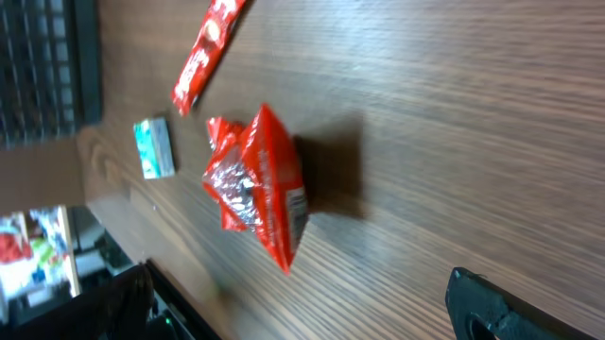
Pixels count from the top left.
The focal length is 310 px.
Going to the thin red foil sachet near (252,176) after the teal packet near (152,138), would the gripper head right or left?
right
Applying a synthetic depth-of-field filter focused right near the lens, which would lose less detail, the teal packet near (152,138) or the thin red foil sachet near (252,176)?
the thin red foil sachet
If you subtract the horizontal image position of the thin red foil sachet near (252,176) from that of the teal packet near (152,138), measured from the left edge, is the result positive?
no
Sorting objects by depth in ascending order, with depth measured from the camera, which comes last, the teal packet near (152,138) or the thin red foil sachet near (252,176)?
the teal packet
